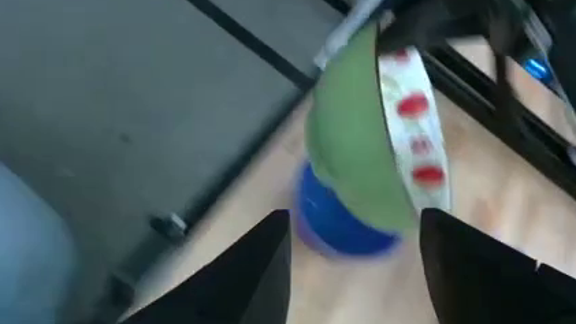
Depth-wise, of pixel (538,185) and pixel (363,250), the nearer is pixel (363,250).
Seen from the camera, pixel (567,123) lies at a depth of 654 mm.
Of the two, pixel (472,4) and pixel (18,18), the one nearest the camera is pixel (472,4).
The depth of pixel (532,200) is 564 mm.
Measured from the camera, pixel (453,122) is 584 mm away.
